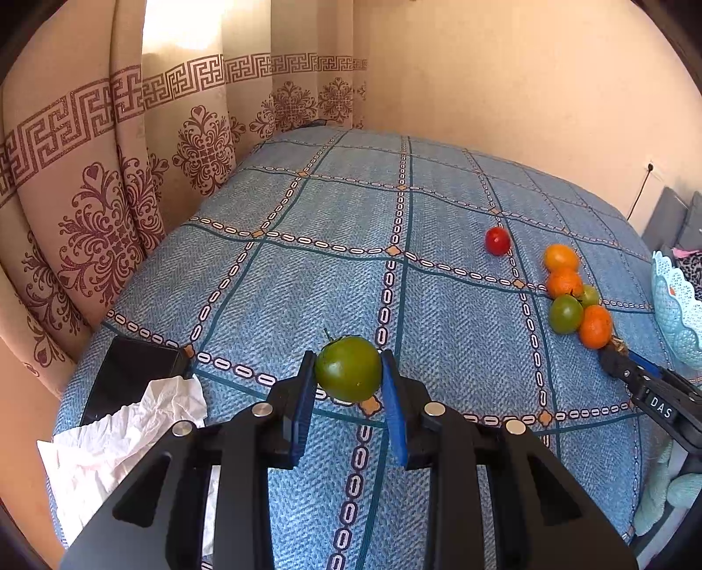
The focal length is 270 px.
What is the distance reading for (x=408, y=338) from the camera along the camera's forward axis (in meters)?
0.18

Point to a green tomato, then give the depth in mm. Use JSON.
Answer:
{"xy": [348, 368], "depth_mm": 102}

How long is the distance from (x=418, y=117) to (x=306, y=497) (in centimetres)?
121.8

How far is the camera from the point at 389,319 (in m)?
0.18

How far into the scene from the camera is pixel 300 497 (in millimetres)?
106

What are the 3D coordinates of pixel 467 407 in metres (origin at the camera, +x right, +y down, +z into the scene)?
(0.075, 0.073, 0.146)

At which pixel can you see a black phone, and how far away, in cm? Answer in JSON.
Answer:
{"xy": [132, 373], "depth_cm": 13.4}

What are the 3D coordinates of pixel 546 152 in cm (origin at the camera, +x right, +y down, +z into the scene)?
(87.0, -60.4, 83.5)

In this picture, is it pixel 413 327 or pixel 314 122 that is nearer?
pixel 413 327

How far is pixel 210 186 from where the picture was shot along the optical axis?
336mm

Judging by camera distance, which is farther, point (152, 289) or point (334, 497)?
point (152, 289)

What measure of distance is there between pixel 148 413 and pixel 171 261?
0.467 ft

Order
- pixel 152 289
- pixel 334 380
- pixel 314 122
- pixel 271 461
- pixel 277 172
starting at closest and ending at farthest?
pixel 271 461, pixel 334 380, pixel 152 289, pixel 277 172, pixel 314 122

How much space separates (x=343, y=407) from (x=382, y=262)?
120 mm

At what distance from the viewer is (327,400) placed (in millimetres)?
146

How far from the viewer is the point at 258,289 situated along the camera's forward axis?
0.20 meters

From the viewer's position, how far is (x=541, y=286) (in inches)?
8.52

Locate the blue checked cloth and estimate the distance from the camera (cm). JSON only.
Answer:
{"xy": [307, 285], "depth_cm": 20.4}

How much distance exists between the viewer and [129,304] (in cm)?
17.3

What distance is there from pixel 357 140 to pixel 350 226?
266mm
